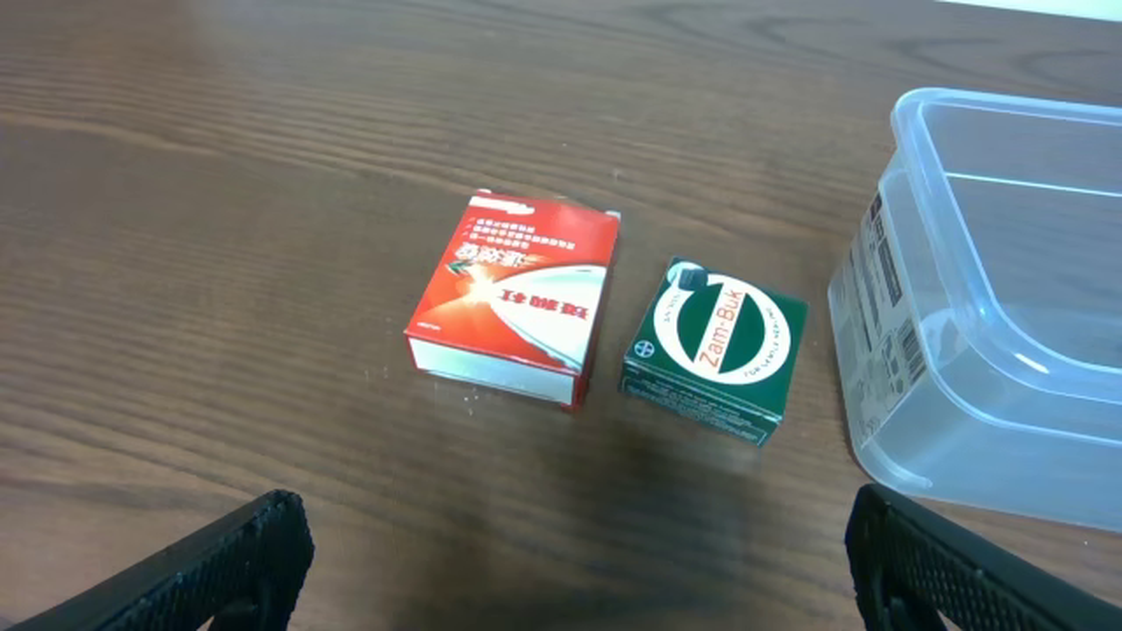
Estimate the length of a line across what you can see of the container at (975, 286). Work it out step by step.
Actual size ≈ 15.4 cm
Edges: (974, 93), (974, 505)
Apparent size = 505 − 93 = 412 px
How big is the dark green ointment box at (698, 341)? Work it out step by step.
Actual size ≈ 6.1 cm
Edges: (643, 319), (791, 378)
Apparent size = √((791 − 643)² + (378 − 319)²) = 159 px
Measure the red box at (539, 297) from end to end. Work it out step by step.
Actual size ≈ 6.9 cm
Edges: (435, 273), (597, 311)
Apparent size = √((597 − 435)² + (311 − 273)²) = 166 px
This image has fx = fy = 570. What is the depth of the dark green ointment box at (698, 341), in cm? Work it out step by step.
Depth = focal length × actual size / apparent size = 570 × 6.1 / 159 = 21.9 cm
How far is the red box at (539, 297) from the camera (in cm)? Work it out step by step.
Depth = focal length × actual size / apparent size = 570 × 6.9 / 166 = 23.7 cm
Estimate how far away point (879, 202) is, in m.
0.215
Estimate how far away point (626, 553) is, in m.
0.203
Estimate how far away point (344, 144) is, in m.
0.335
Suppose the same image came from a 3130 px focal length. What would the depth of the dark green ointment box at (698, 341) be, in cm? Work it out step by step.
Depth = focal length × actual size / apparent size = 3130 × 6.1 / 159 = 120.1 cm
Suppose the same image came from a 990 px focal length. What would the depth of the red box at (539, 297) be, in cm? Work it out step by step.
Depth = focal length × actual size / apparent size = 990 × 6.9 / 166 = 41.2 cm
